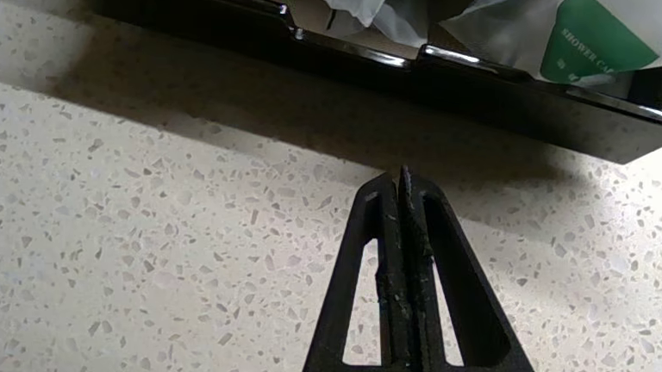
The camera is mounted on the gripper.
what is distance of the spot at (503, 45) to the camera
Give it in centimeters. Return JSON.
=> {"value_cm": 18.2}
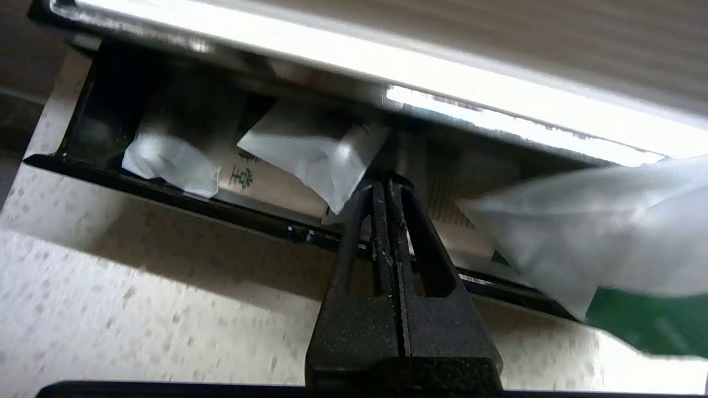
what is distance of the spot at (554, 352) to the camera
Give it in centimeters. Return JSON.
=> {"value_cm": 15.5}
